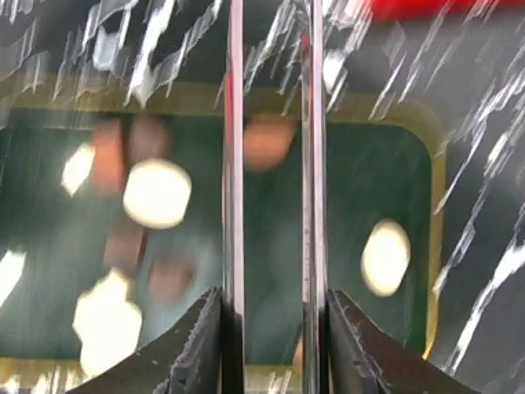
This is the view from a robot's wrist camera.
Prompt: Is the black gold-rimmed rectangular tray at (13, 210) less than 20 centimeters from the gripper's fingertips?
Response: no

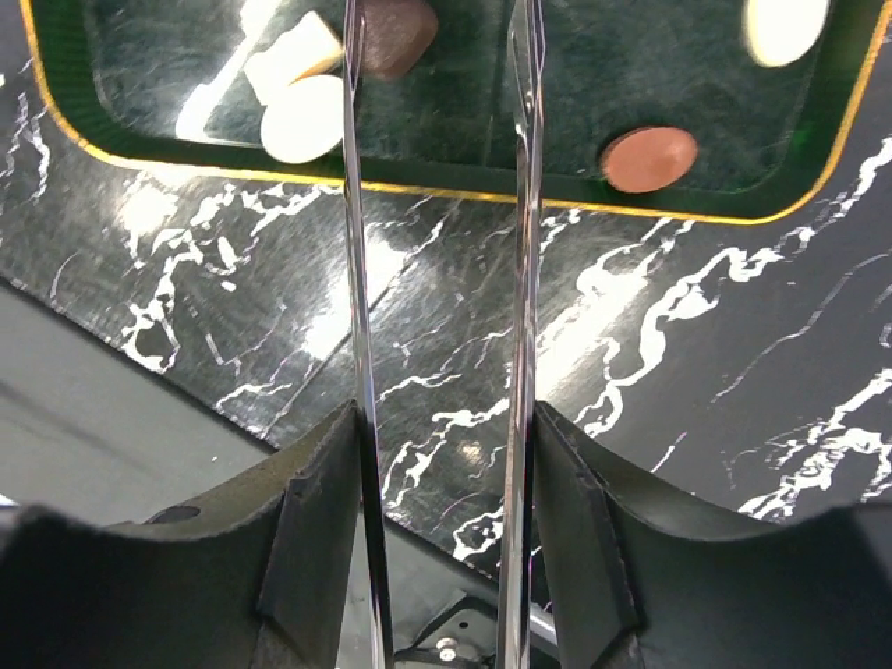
Prompt: Is the black gold-rimmed rectangular tray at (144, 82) less than 30 centimeters from the gripper's fingertips?
Response: yes

